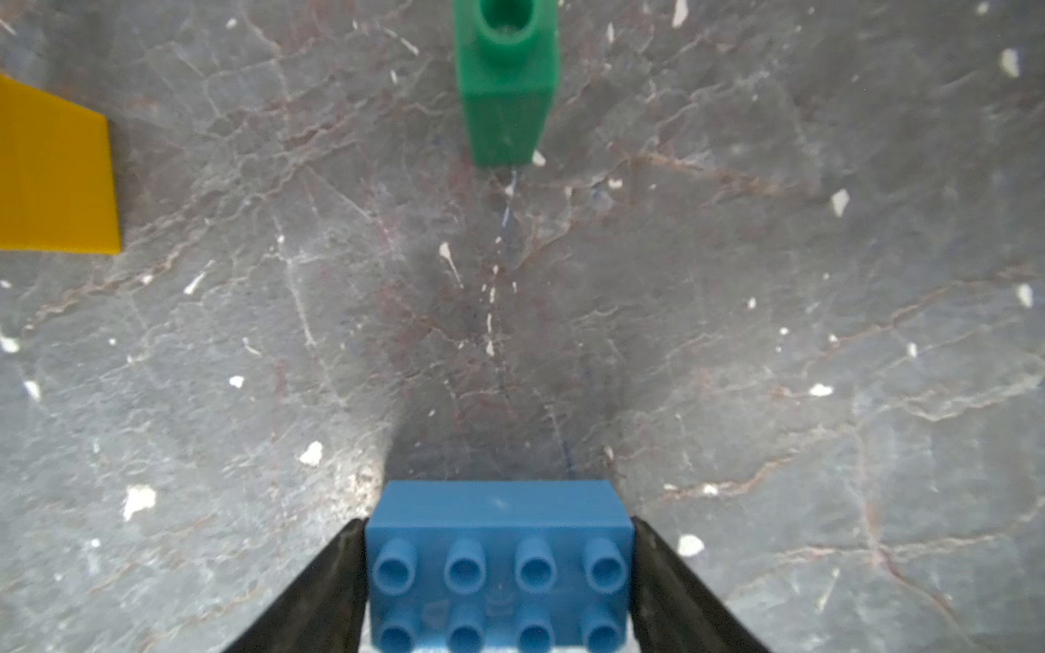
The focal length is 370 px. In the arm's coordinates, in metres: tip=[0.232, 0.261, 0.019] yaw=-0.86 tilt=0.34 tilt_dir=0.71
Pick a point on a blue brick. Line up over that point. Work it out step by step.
Blue brick: at (499, 566)
Spot straight below the gripper: (505, 535)
Offset right in the image ≈ -0.001 m
Offset up in the image ≈ 0.001 m
Image right, in the arm's axes = (cos(yaw), sin(yaw)) = (cos(-0.86), sin(-0.86)) = (0.652, -0.758)
Image up, in the arm's axes = (-sin(yaw), cos(yaw)) = (0.758, 0.652)
Move = offset right × image right + offset up × image up = -0.001 × (0.652, -0.758) + 0.001 × (0.758, 0.652) = (0.000, 0.001) m
Goal = tip + move = (0.232, 0.261) + (0.000, 0.001) = (0.232, 0.262) m
Distance to move = √(0.000² + 0.001²) = 0.001 m
Lined up already (within 0.02 m)? 0.001 < 0.02, so yes
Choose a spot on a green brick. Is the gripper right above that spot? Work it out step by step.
Green brick: at (510, 86)
Spot straight below the gripper: (505, 535)
Offset right in the image ≈ 0.000 m
Offset up in the image ≈ 0.089 m
Image right, in the arm's axes = (cos(yaw), sin(yaw)) = (cos(-0.86), sin(-0.86)) = (0.652, -0.758)
Image up, in the arm's axes = (-sin(yaw), cos(yaw)) = (0.758, 0.652)
Move = offset right × image right + offset up × image up = 0.000 × (0.652, -0.758) + 0.089 × (0.758, 0.652) = (0.067, 0.058) m
Goal = tip + move = (0.232, 0.261) + (0.067, 0.058) = (0.299, 0.319) m
Distance to move = √(0.067² + 0.058²) = 0.089 m
Lined up (within 0.02 m)? 0.089 ≥ 0.02, so no
